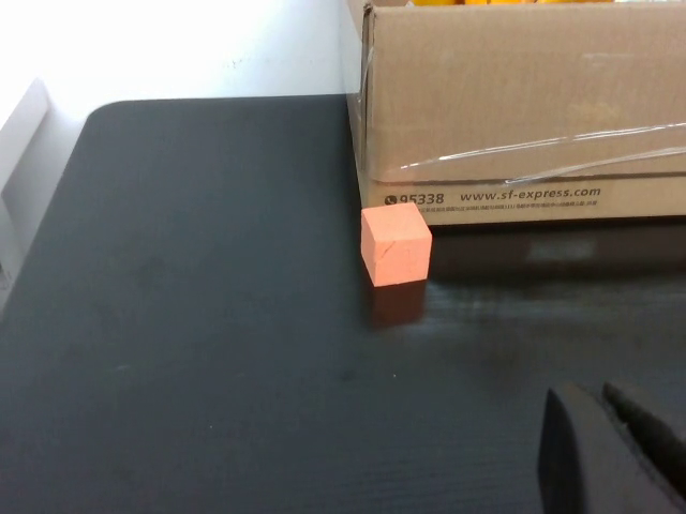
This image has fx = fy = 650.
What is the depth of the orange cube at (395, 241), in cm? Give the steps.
Physical span ≈ 5.2 cm
Endpoints: (391, 204), (401, 284)
Apparent span = √((401 − 391)² + (284 − 204)²) = 81 px
Depth = focal length × physical span / apparent span = 650 × 5.2 / 81 = 41.7 cm
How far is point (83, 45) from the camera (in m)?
0.57
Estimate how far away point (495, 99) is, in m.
0.38
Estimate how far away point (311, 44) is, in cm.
58.5
